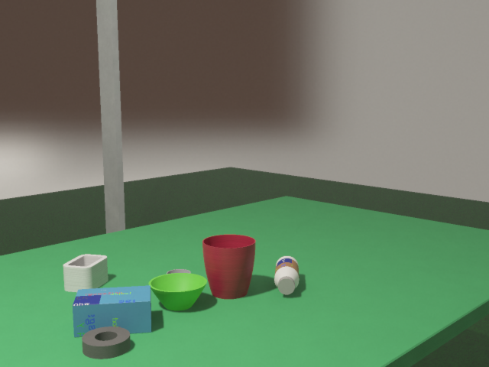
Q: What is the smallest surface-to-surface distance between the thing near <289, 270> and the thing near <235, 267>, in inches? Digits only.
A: 1.7
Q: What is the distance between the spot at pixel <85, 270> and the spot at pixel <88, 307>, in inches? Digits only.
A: 7.8
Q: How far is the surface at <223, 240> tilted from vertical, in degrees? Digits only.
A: 2
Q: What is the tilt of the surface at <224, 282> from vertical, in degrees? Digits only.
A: 12
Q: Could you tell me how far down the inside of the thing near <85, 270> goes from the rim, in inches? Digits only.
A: 1.5
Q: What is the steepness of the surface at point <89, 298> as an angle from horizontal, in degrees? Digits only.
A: 0
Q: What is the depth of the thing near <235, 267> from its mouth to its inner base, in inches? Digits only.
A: 3.6
